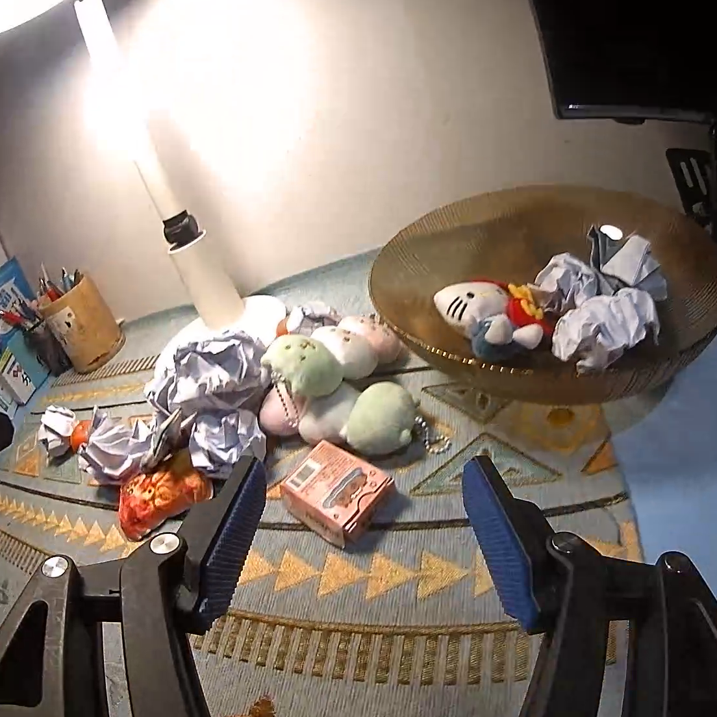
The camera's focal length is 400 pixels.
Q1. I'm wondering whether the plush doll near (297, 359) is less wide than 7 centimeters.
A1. Yes

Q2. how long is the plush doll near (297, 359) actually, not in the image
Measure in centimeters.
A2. Maybe 5.0 centimeters.

